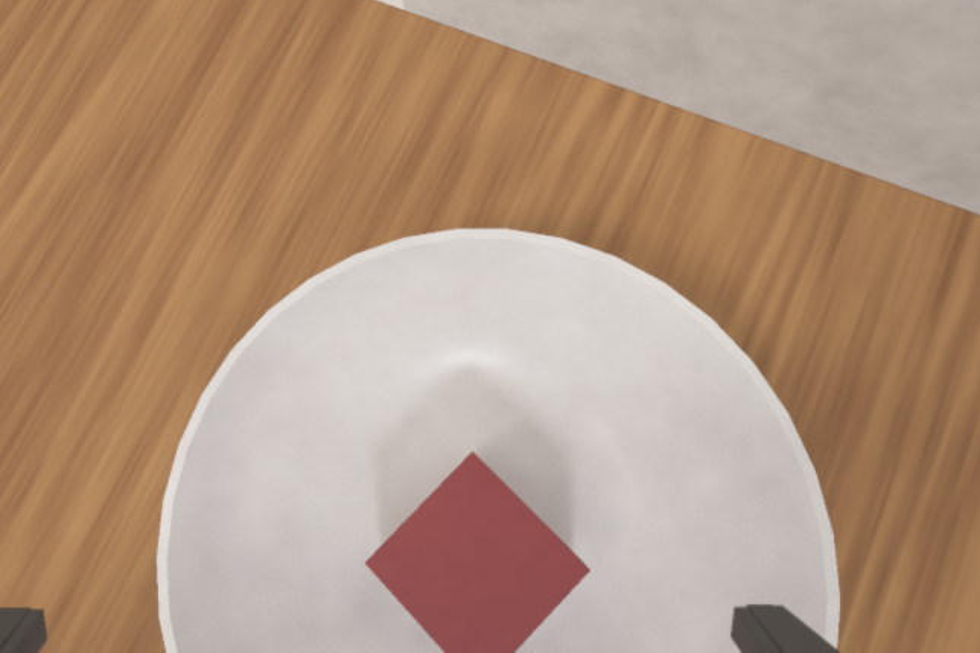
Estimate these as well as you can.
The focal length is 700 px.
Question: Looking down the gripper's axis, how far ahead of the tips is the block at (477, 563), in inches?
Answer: 3.8 inches

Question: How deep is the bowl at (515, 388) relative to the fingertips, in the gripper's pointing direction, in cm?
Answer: 15.1 centimetres

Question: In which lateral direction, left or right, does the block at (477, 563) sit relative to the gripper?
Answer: right

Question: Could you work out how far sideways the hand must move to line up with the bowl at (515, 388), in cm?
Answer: right by 4.5 centimetres

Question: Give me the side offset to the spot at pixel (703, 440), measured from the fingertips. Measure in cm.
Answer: right by 9.9 centimetres

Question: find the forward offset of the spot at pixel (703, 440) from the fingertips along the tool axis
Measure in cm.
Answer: 12.0 centimetres

